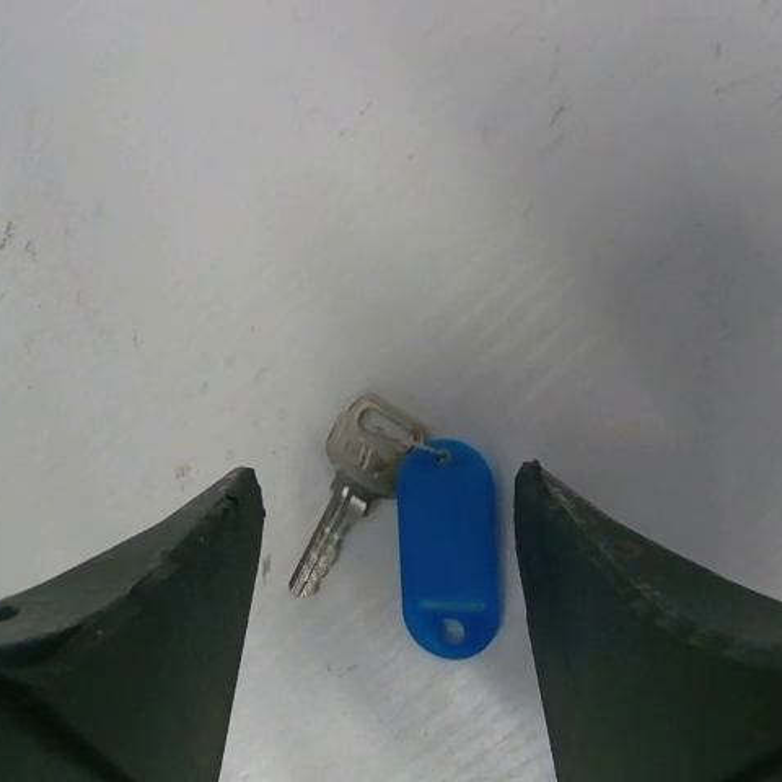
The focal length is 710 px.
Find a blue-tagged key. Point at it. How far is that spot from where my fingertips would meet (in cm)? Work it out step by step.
Where the fingertips would meet: at (387, 481), depth ~ 14.9 cm
Blue-tagged key: at (447, 504), depth ~ 15.1 cm
Forward = object depth - fingertip depth = 15.1 - 14.9 = 0.2 cm
Right of the fingertips ~ 1.3 cm
Down from the fingertips ~ 0.5 cm
Distance = sqrt(forward**2 + right**2 + down**2) = sqrt(0.2**2 + 1.3**2 + 0.5**2) = 1.4 cm
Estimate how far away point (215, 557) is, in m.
0.11
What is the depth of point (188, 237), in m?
0.19
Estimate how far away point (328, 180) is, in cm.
17.1
